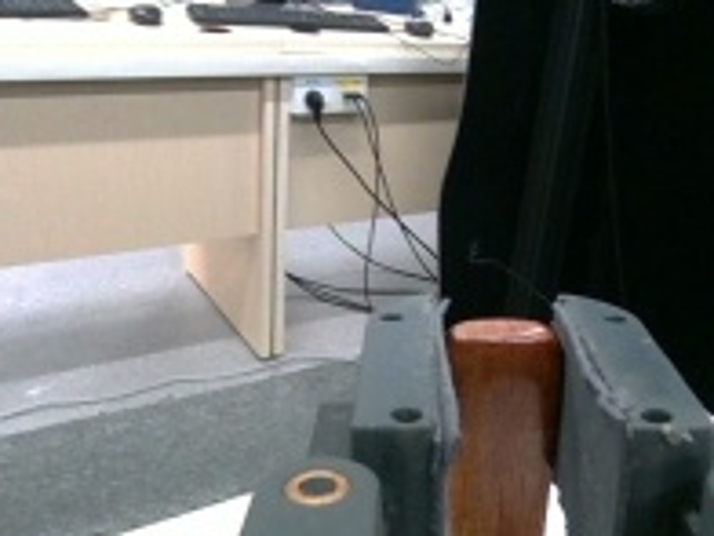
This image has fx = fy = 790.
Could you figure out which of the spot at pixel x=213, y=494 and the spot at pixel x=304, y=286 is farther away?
the spot at pixel x=304, y=286
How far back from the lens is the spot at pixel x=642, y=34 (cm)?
approx. 140 cm
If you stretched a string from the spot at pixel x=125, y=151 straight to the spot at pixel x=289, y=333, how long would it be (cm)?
approx. 68 cm
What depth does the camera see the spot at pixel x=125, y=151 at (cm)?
approx. 157 cm
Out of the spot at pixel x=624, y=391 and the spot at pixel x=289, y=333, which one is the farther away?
the spot at pixel x=289, y=333
